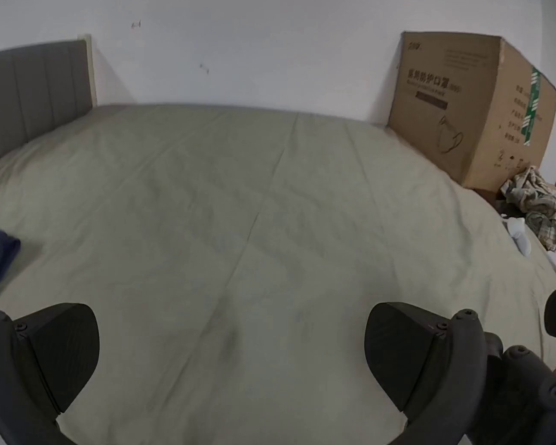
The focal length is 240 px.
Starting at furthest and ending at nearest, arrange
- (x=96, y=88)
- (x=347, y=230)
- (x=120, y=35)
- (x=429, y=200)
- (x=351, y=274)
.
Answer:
(x=96, y=88) > (x=120, y=35) > (x=429, y=200) > (x=347, y=230) > (x=351, y=274)

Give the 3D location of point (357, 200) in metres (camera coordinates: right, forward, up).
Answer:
(0.162, 0.480, 0.040)

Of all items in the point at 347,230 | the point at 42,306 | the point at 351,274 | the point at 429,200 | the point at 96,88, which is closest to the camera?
the point at 42,306

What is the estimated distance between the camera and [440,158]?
76.7 centimetres

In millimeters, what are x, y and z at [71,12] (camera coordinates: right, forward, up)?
(-972, 556, 1008)

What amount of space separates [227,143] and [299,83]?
0.589 meters

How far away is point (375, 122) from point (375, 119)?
0.050ft

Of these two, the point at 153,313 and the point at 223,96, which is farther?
the point at 223,96

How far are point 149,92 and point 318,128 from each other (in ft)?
2.626

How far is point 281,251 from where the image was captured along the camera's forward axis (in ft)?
1.126

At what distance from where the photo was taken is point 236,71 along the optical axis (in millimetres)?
914

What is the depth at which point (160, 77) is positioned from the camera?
88.4 centimetres

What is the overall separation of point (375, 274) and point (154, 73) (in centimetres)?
115.5

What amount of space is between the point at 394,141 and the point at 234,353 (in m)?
0.950

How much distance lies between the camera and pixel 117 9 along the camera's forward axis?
2.061ft

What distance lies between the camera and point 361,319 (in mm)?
276

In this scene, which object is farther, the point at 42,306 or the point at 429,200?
the point at 429,200

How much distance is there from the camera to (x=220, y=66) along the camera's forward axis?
895 millimetres

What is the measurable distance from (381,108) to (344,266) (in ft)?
3.459

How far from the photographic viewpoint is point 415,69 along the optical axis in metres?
0.831

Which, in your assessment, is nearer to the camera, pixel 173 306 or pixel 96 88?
pixel 173 306

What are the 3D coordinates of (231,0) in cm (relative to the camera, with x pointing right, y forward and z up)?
(-15.1, 70.6, 91.2)

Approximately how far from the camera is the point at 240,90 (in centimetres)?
97.2
